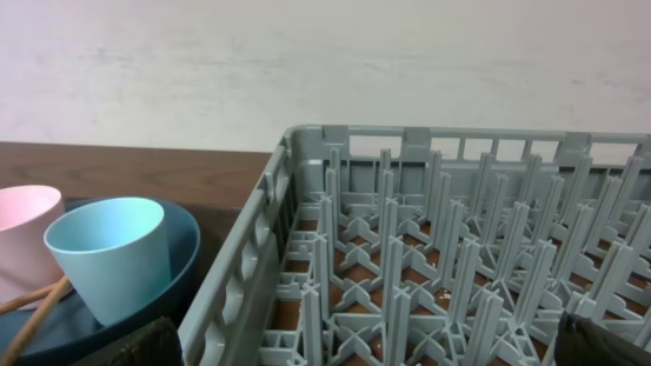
Question: Seen from the wrist camera, if the gripper carried a box over to the pink cup, which way would the gripper move, left or right?
Answer: left

Question: Which way, left or right, should a helper shove the pink cup, as seen by the camera, so the gap between it and the gripper grows?
Answer: left

